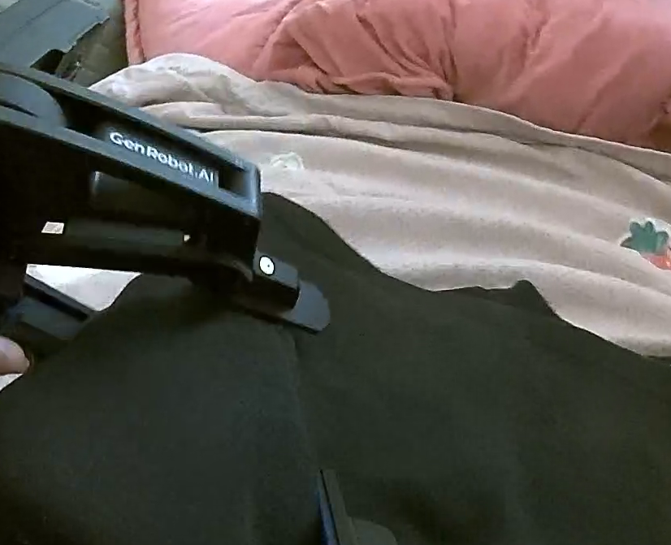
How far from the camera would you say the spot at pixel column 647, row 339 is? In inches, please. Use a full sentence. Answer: Measured from the camera, the spot at pixel column 647, row 339 is 9.0in away.
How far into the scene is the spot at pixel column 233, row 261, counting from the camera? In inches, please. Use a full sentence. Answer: Measured from the camera, the spot at pixel column 233, row 261 is 4.9in away.
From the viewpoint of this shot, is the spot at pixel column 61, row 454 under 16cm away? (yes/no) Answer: Yes.
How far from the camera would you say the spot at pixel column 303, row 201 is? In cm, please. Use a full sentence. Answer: In this image, the depth of the spot at pixel column 303, row 201 is roughly 34.1cm.
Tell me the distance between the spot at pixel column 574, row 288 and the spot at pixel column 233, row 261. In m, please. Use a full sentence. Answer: From the spot at pixel column 574, row 288 to the spot at pixel column 233, row 261 it is 0.212m.
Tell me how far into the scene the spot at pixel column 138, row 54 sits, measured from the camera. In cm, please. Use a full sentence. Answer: The camera sees the spot at pixel column 138, row 54 at a depth of 64.5cm.
